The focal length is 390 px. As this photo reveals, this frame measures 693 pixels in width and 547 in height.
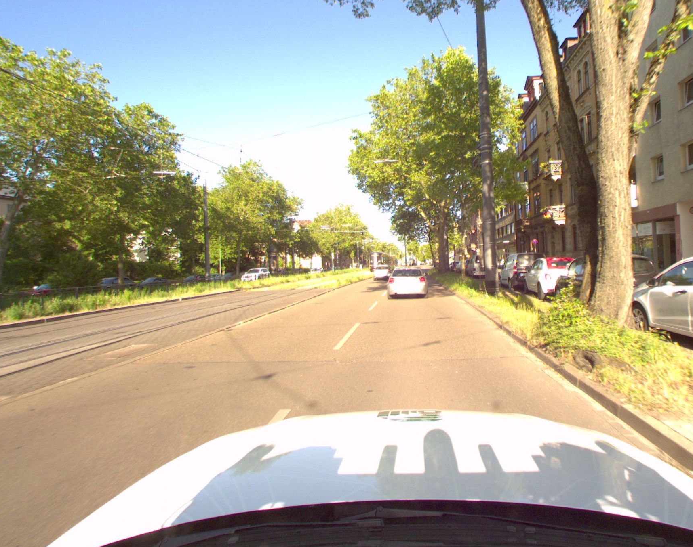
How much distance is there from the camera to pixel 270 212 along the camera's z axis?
2299 inches

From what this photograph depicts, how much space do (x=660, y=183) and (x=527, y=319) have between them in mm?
16443

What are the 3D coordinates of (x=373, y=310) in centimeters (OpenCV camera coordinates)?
(96, 121, 1296)

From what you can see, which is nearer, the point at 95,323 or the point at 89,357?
the point at 89,357

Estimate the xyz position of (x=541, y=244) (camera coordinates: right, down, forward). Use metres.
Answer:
(19.87, -2.93, 37.22)

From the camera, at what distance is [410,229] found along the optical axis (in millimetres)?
59700

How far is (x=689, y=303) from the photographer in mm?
5368

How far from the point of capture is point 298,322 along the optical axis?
11.3 m

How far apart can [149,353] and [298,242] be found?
70535mm

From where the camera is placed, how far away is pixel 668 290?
5853 millimetres

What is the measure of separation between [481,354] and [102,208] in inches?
1402

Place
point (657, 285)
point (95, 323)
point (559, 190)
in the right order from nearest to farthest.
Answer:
point (657, 285) < point (95, 323) < point (559, 190)

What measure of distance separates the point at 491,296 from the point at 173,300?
15.6 meters

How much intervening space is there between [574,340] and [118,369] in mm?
6928

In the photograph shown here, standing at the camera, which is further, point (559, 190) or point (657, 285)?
point (559, 190)

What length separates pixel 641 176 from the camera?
1891 centimetres

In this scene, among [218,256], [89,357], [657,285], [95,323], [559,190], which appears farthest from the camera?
[218,256]

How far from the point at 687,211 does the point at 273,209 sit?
54.8m

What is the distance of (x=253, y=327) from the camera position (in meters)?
10.7

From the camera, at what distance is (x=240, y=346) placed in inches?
324

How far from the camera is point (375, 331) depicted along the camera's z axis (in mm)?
9190

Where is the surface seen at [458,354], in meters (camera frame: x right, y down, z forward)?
(1.89, 1.34, 6.41)

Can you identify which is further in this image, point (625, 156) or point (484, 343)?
point (484, 343)
